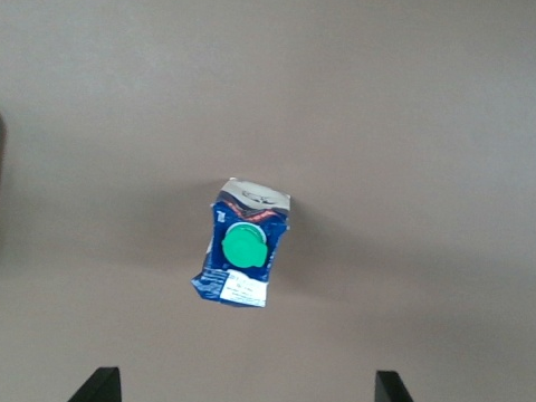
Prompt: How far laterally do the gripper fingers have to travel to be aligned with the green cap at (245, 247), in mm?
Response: 15 millimetres to the left.

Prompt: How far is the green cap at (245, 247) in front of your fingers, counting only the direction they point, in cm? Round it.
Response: 17 centimetres.

